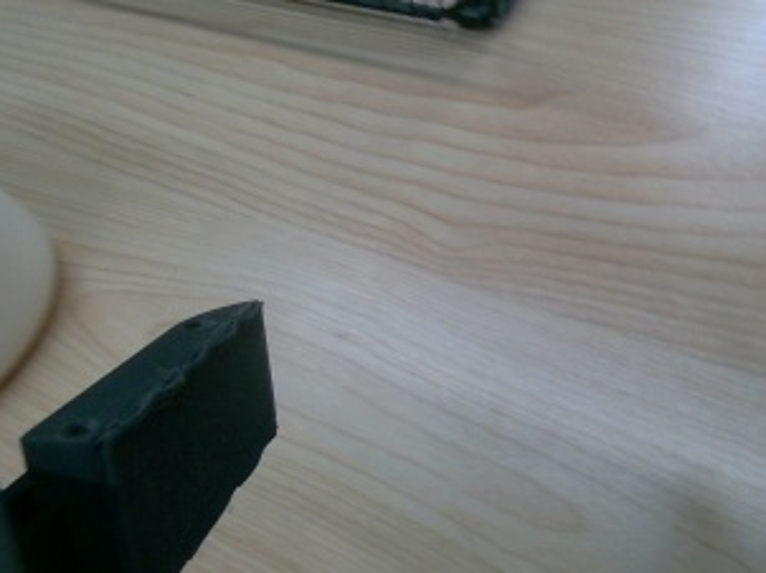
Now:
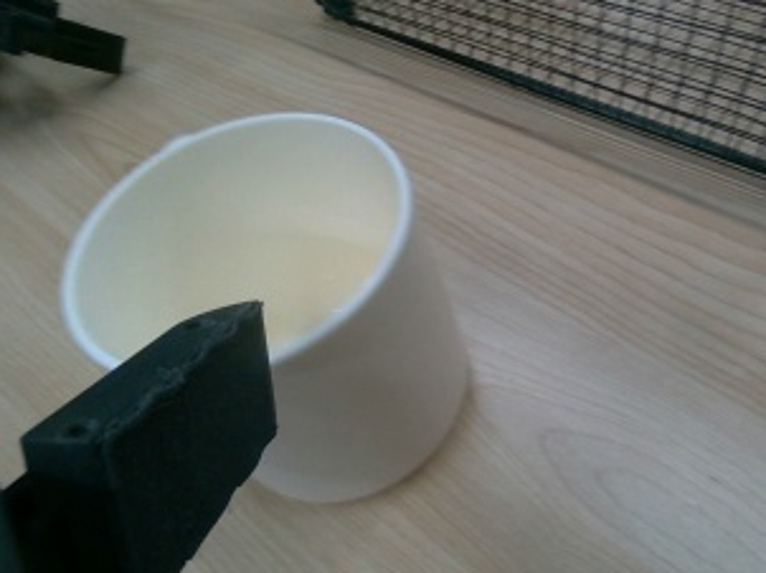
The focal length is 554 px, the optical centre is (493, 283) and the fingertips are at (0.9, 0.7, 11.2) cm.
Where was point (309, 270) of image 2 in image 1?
out of view
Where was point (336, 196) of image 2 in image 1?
out of view
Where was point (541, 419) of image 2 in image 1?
[152, 314]
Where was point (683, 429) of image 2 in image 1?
[313, 291]
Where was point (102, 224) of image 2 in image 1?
out of view
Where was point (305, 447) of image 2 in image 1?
out of view
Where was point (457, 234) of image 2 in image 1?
[82, 138]
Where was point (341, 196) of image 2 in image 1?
out of view
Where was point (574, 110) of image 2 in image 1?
out of view
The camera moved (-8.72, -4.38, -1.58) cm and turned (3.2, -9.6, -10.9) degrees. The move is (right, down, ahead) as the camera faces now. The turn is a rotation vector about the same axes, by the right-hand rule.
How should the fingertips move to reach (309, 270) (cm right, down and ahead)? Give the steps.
Same point in image 1: out of view, so can't triangulate
Estimated depth ≈ 19.4 cm
Right of the camera = (x − centre x) × depth ÷ focal length = (309 − 493) × 19.4 ÷ 554 = -6.4 cm
Down from the camera = (y − centre y) × depth ÷ focal length = (270 − 283) × 19.4 ÷ 554 = -0.5 cm
From the fingertips = (right, down, depth) − fingertips = (-6.4, -0.5, 19.4) − (0.9, 0.7, 11.2) = (-7.3, -1.2, 8.2) cm
If I closed now, would that point be between the fingertips? no
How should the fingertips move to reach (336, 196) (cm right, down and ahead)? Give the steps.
Same point in image 1: out of view, so can't triangulate
Estimated depth ≈ 16.6 cm
Right of the camera = (x − centre x) × depth ÷ focal length = (336 − 493) × 16.6 ÷ 554 = -4.7 cm
Down from the camera = (y − centre y) × depth ÷ focal length = (196 − 283) × 16.6 ÷ 554 = -2.6 cm
From the fingertips = (right, down, depth) − fingertips = (-4.7, -2.6, 16.6) − (0.9, 0.7, 11.2) = (-5.6, -3.3, 5.4) cm
If I closed now, would that point be between the fingertips? no
